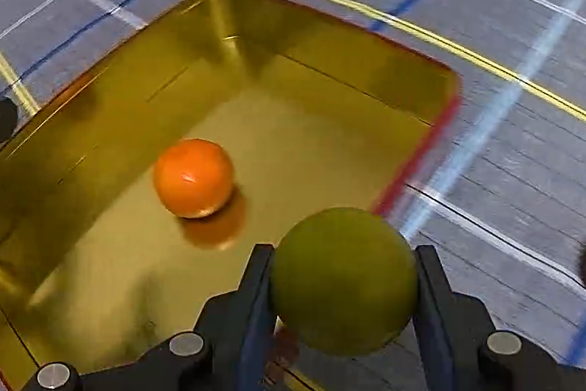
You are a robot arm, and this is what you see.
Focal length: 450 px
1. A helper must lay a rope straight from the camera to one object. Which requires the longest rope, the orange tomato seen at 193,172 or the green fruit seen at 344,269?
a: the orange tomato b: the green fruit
a
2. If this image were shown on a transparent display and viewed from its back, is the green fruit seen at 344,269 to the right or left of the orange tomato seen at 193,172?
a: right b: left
b
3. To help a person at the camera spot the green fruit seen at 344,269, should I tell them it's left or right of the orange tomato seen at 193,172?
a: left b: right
b
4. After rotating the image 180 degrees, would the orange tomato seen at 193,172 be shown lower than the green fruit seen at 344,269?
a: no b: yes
b
